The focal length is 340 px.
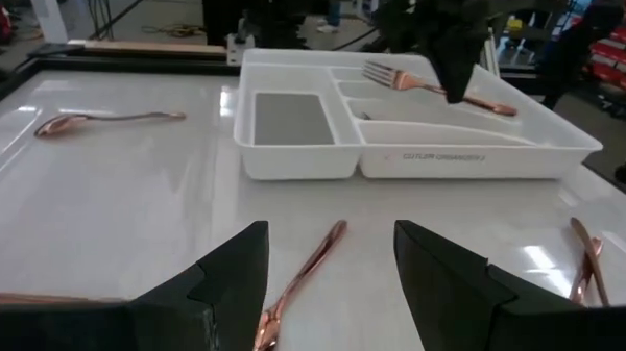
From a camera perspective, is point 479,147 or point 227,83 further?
point 227,83

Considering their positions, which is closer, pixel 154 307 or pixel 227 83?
pixel 154 307

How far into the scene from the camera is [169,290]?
0.06 meters

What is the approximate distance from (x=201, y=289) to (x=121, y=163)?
0.33 meters

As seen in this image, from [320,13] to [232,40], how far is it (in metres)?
0.54

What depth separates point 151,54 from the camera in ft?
1.88

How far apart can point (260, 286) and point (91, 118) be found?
42.1cm

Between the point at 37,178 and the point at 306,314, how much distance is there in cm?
28.2

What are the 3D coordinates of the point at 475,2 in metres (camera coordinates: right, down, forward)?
(0.144, -0.154, 0.302)

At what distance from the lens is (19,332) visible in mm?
34

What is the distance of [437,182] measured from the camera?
14.53 inches

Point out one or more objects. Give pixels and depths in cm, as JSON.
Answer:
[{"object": "spoon", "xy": [268, 329], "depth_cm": 21.2}]

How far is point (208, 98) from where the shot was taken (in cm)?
48.8

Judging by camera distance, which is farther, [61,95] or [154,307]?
[61,95]

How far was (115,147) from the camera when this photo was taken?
1.193 ft

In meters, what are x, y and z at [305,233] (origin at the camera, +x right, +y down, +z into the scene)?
(-0.007, 0.050, 0.289)

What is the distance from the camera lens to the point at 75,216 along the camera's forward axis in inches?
10.93

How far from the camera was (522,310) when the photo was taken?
0.06m
